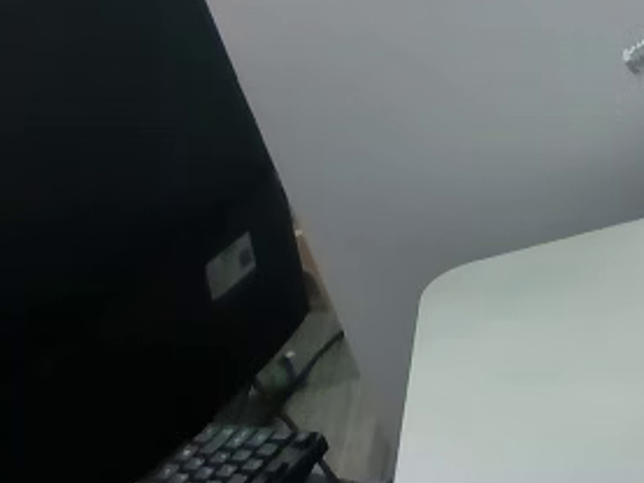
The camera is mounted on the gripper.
**Depth estimate for pixel (205, 335), please.
[A] 976 millimeters [B] 490 millimeters**
A

**Give the depth of pixel (431, 184) relative to the camera.
[A] 893 millimeters [B] 3136 millimeters [C] 1674 millimeters [D] 477 millimeters**
A

**Camera distance of pixel (431, 168)?
[A] 2269 millimeters [B] 3629 millimeters [C] 1419 millimeters [D] 887 millimeters**
D

**Do you think pixel (503, 395) or pixel (170, 124) is closer to the camera?
[A] pixel (170, 124) [B] pixel (503, 395)**
B

**what is distance of pixel (170, 437) to the camera
[A] 959 millimeters [B] 1647 millimeters**
A

